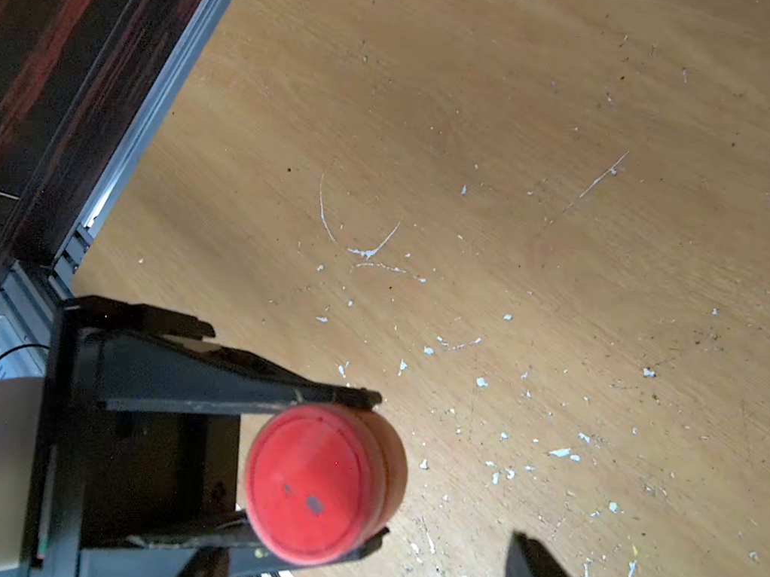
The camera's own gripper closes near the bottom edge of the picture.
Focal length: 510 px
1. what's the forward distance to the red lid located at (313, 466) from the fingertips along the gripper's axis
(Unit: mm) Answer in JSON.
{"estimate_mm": 24}
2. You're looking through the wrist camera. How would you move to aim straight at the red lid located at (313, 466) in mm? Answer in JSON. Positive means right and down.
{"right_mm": -10, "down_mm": 0}
